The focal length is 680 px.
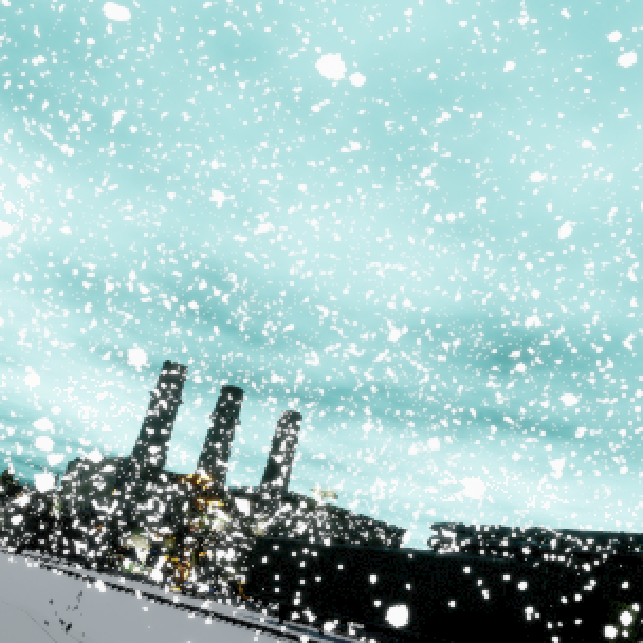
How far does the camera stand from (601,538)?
47388 millimetres

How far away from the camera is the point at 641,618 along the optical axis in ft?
117

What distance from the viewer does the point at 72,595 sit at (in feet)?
75.4

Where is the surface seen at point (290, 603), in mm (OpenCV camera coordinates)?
(-1242, 11947, 26732)

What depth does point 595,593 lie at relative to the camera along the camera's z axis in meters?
38.5

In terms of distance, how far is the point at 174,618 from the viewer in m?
22.1

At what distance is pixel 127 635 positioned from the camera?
14.1 m

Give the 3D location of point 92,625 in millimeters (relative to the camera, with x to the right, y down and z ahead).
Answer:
(-5194, 7011, 14721)

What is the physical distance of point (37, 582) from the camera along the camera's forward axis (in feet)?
84.6

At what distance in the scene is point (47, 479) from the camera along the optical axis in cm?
588

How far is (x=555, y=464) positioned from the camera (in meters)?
8.34
